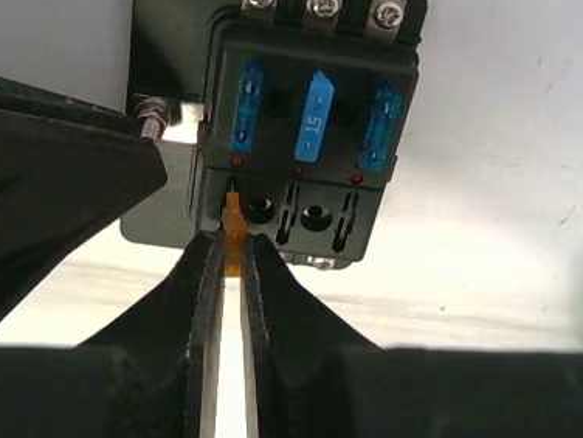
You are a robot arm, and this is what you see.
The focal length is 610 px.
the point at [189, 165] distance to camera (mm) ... 169
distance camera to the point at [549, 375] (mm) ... 35
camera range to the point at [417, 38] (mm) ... 149
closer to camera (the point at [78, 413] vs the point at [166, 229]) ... point at [78, 413]
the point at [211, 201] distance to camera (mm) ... 155
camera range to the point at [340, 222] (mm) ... 160
